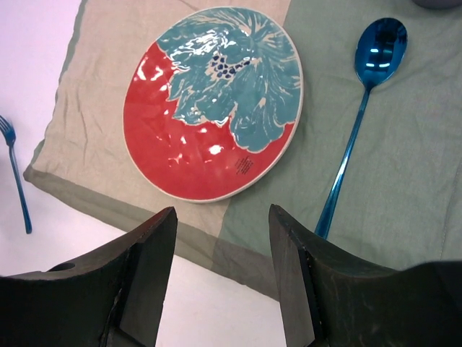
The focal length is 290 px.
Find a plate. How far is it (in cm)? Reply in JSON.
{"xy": [212, 108], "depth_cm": 31.2}
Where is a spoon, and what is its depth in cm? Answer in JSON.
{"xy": [382, 43], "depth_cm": 23.7}
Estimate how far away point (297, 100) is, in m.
0.260
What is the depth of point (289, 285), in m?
0.095
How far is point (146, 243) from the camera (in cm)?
9.5
